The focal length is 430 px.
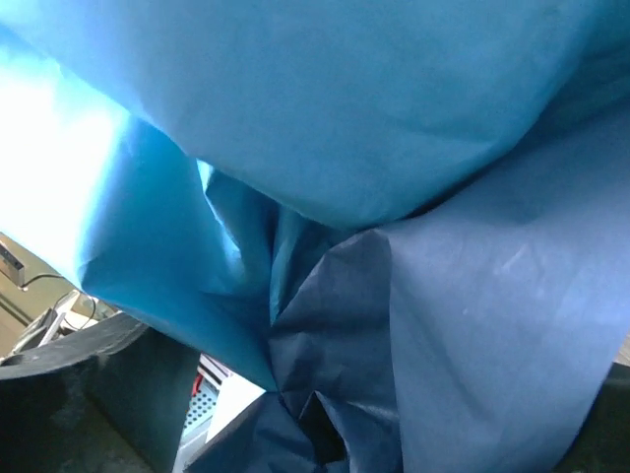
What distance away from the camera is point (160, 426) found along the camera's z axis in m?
0.102

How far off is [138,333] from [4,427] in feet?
0.121

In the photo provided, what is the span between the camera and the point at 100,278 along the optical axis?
0.083 metres

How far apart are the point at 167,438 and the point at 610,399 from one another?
9.6 cm

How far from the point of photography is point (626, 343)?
17.73 inches

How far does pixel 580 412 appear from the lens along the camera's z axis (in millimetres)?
55

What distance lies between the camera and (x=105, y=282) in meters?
0.083

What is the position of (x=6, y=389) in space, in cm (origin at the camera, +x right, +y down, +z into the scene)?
(-3.8, 1.9, 5.2)

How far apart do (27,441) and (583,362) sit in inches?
3.21

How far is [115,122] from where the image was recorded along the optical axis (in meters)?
0.080

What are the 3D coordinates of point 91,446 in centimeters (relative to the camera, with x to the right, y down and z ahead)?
(-3.8, 3.5, 7.1)

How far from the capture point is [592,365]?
0.206 ft

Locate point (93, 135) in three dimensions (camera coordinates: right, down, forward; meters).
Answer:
(-0.042, -0.019, 0.081)

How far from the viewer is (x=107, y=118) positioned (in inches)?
3.16

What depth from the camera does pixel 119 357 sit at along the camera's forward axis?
0.265ft
